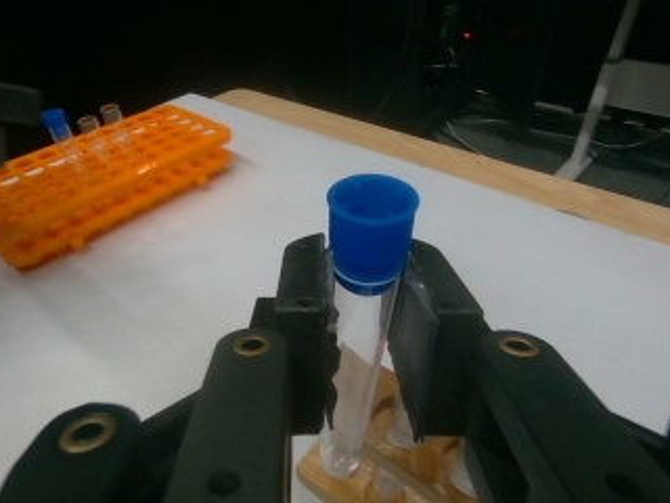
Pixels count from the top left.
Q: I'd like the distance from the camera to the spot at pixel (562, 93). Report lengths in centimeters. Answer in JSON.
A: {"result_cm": 192.2}
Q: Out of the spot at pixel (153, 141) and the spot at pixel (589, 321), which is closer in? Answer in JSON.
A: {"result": "spot at pixel (589, 321)"}
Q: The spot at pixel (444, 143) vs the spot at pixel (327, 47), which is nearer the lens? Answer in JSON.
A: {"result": "spot at pixel (327, 47)"}
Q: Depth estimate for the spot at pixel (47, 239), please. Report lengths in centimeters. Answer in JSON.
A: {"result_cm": 37.1}
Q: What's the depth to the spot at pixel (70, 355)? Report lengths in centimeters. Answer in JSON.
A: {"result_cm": 30.5}
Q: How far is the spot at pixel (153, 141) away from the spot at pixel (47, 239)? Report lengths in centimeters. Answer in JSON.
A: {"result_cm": 14.5}
